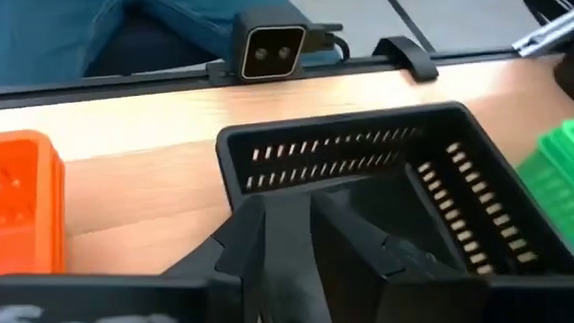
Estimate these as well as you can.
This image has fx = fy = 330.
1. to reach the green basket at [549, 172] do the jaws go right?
yep
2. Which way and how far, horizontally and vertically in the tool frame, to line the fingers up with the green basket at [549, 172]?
16.9 cm right, 2.6 cm down
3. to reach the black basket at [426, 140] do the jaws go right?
yep
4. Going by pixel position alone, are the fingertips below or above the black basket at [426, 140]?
below
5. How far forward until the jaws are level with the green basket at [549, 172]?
around 8.7 cm
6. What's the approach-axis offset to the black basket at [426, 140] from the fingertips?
around 10.5 cm
